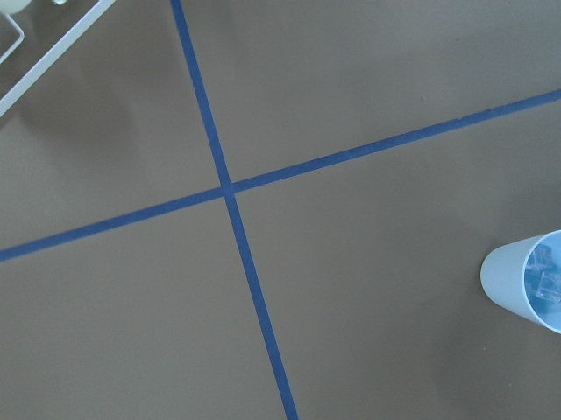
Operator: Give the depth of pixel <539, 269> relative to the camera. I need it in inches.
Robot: Around 13.7 in.
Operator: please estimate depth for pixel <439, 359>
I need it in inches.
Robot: Close to 14.8 in.
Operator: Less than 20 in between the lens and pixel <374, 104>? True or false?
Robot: true
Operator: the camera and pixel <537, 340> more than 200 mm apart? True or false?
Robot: true
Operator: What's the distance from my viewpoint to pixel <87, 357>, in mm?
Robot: Looks like 369 mm.
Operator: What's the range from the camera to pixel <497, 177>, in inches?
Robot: Maybe 15.4 in.
